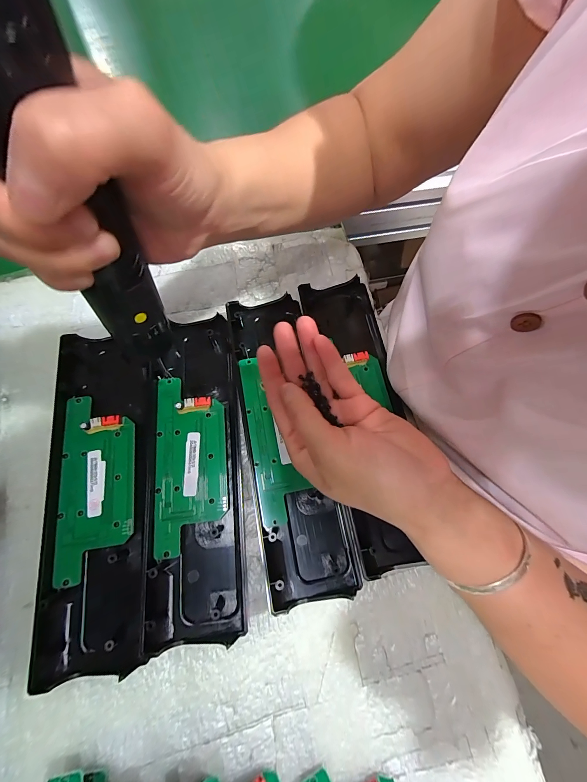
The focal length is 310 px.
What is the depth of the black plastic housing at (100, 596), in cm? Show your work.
Edge pixels: (109, 339), (80, 676)
Physical size ~ 25.6 cm
Size in the image = sqrt((109 - 80)**2 + (676 - 339)**2) = 338 px
Depth = focal length * physical size / size in the image = 310 * 25.6 / 338 = 23.5 cm
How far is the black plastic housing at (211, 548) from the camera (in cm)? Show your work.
Edge pixels: (196, 322), (196, 644)
Physical size ~ 26.0 cm
Size in the image = 644 - 322 = 322 px
Depth = focal length * physical size / size in the image = 310 * 26.0 / 322 = 25.0 cm
